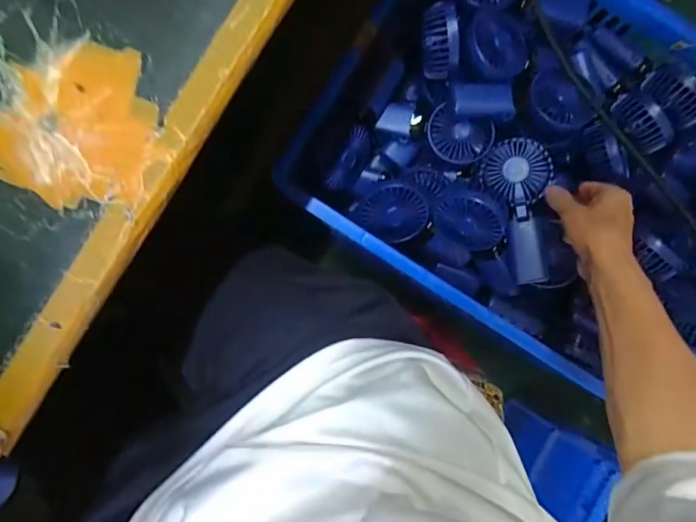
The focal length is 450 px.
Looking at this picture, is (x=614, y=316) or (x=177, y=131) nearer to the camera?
(x=177, y=131)

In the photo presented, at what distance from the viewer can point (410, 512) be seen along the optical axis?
259 millimetres

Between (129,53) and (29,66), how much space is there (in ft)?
0.165

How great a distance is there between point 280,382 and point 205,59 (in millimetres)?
252

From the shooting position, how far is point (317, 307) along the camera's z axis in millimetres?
458

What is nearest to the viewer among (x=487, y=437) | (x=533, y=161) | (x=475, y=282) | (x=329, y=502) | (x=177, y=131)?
(x=177, y=131)

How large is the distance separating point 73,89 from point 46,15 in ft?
0.134

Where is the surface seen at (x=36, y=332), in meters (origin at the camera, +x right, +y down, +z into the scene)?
(-0.163, 0.038, 0.238)

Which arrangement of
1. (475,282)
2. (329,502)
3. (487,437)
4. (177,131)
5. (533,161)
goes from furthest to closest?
(475,282)
(533,161)
(487,437)
(329,502)
(177,131)

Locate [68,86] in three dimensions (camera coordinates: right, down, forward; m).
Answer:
(-0.144, -0.090, 0.234)

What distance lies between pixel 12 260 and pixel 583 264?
0.469 m

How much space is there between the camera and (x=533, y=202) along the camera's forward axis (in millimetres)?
563

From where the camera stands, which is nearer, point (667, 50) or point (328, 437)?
point (328, 437)

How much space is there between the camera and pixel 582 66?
1.973 feet

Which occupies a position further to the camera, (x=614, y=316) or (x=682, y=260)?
(x=682, y=260)

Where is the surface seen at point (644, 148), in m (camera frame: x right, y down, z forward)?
(0.394, -0.150, 0.604)

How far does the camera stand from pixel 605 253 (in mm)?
432

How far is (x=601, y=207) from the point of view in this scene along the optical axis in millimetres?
454

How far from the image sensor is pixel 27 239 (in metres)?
0.235

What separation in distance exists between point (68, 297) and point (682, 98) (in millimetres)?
697

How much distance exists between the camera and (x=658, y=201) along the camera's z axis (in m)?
0.651

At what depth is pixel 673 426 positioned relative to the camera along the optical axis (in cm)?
33.8

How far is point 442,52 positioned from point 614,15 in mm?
263
